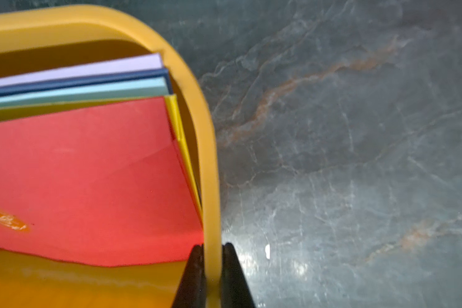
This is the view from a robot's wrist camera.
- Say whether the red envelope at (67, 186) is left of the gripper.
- yes
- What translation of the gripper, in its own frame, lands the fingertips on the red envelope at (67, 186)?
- 0.069 m left, 0.024 m up, 0.015 m forward
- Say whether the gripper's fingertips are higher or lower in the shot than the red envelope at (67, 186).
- lower
